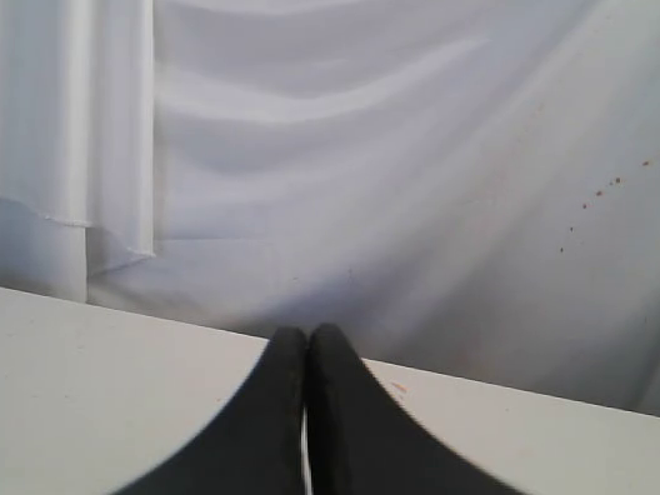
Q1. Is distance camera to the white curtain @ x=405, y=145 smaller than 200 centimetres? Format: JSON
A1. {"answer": true}

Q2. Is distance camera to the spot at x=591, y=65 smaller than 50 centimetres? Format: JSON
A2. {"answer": false}

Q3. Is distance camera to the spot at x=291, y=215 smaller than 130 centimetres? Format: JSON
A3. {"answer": true}

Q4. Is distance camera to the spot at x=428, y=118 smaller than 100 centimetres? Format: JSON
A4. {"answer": true}

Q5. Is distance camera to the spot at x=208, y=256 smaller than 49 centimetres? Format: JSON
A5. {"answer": false}

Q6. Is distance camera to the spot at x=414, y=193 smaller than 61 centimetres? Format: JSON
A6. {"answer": false}

